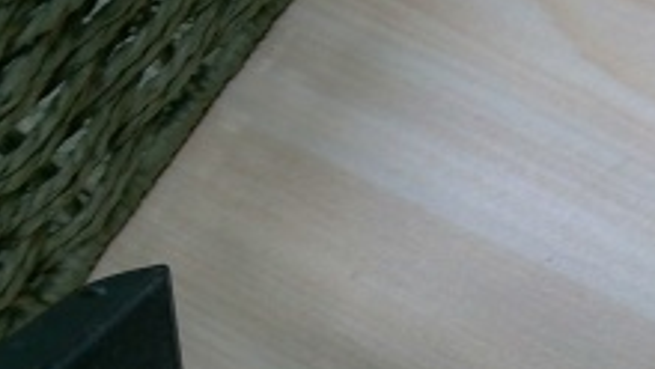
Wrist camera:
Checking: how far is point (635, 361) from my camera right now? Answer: ~12.0 cm
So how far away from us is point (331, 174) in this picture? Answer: ~15.3 cm
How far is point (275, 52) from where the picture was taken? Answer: ~17.1 cm
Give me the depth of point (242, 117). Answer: ~16.5 cm
